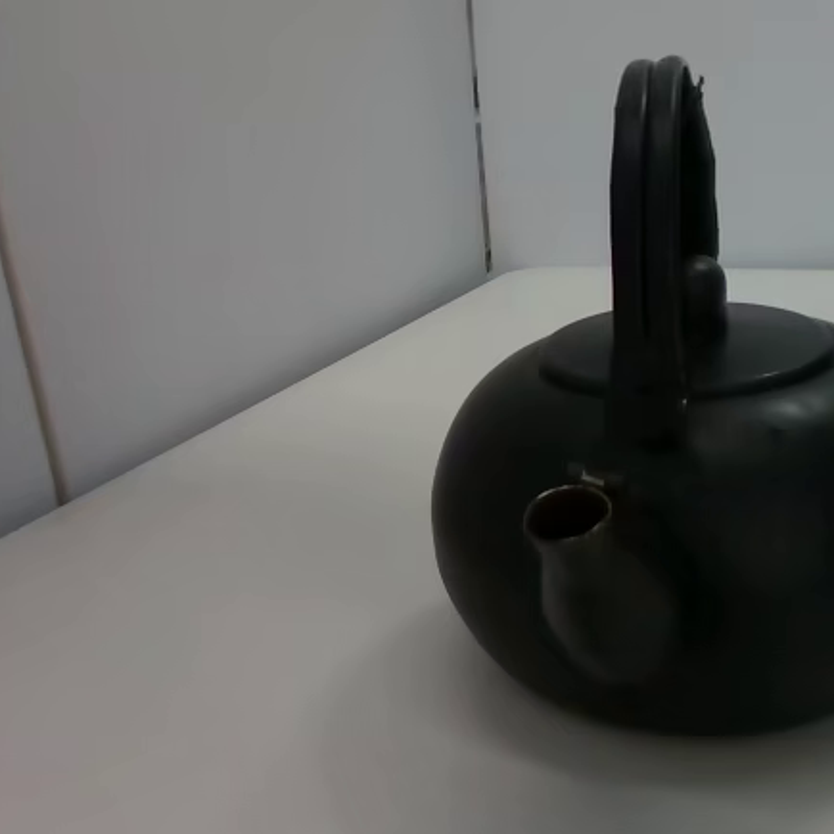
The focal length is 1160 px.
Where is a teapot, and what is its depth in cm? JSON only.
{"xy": [754, 556], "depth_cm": 24.0}
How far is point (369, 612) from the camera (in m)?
0.353
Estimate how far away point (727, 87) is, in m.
0.671
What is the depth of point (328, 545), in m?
0.402
